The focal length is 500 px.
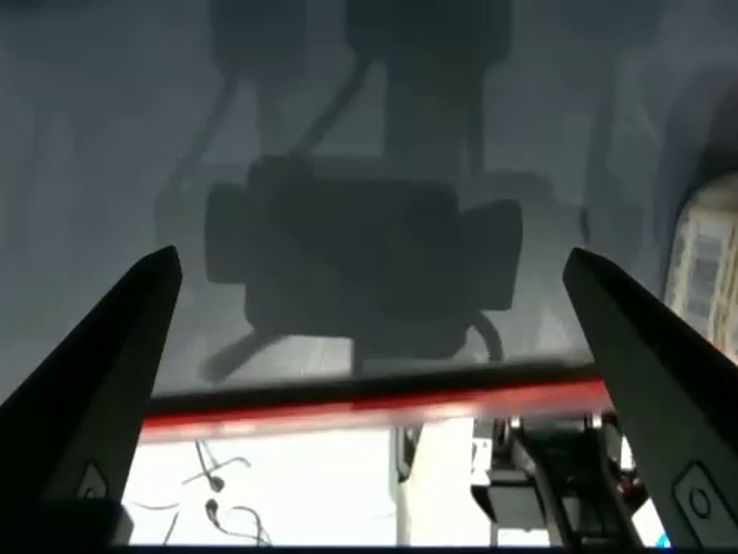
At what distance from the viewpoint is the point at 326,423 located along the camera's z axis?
16.8 cm

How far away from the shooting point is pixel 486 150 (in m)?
0.16

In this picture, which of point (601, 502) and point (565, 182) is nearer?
point (565, 182)

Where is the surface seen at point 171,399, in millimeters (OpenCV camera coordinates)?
(-68, 42, 169)

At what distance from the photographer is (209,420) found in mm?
168

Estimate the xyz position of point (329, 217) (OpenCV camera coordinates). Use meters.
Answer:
(-0.012, -0.019, 0.160)

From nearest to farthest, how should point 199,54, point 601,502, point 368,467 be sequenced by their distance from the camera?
1. point 199,54
2. point 601,502
3. point 368,467

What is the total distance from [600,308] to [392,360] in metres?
0.07

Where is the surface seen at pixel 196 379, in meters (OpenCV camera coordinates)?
(-0.059, 0.035, 0.167)

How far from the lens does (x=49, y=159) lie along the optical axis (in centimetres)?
15.8

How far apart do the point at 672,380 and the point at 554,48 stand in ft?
0.35

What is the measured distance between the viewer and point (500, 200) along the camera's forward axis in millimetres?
159

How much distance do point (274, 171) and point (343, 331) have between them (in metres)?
0.06

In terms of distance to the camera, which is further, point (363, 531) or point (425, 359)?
point (363, 531)

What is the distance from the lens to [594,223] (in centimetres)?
15.9

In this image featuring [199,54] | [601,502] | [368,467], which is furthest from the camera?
[368,467]

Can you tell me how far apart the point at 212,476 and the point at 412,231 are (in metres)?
1.22

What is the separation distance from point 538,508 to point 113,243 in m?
1.03

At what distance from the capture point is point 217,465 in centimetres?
119.0

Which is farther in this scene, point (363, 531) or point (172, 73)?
point (363, 531)

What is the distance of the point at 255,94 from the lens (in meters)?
0.15

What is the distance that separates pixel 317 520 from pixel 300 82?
4.127 feet

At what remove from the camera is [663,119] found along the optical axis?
15.5cm
